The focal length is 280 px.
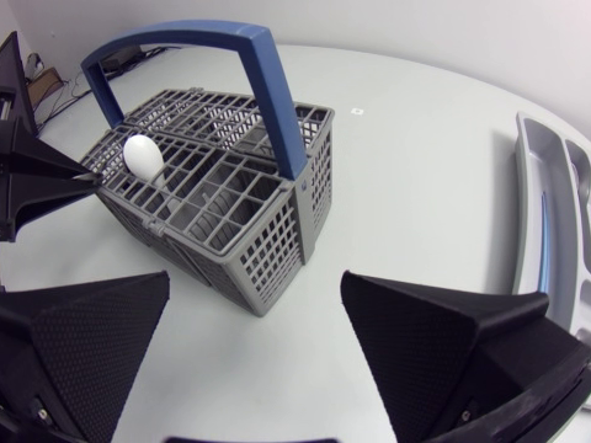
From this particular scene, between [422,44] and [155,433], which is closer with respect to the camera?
[155,433]

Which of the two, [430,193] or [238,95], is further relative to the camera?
[430,193]

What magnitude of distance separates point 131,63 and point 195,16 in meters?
0.328

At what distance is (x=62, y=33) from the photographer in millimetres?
927

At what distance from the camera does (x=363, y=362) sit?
0.678 ft

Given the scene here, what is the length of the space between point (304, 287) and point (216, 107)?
0.184 m

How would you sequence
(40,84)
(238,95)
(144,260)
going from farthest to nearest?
(40,84), (144,260), (238,95)

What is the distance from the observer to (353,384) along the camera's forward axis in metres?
0.196

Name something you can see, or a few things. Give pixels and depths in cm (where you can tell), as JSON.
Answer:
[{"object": "white spoon bowl", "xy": [140, 156], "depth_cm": 17.5}, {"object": "basket", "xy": [222, 198], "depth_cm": 17.2}, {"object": "organizer", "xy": [584, 214]}]

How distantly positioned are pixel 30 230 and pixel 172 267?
0.356 m

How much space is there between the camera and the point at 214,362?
0.710 feet

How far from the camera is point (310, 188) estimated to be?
0.199 m

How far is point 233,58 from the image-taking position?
61.2 centimetres

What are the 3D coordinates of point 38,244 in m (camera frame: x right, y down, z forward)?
(-0.420, 0.046, 0.317)

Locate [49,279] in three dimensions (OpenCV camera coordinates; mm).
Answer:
(-341, 90, 276)

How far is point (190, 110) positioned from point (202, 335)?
0.214m

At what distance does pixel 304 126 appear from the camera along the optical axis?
20.1cm

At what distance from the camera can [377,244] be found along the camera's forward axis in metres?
0.270
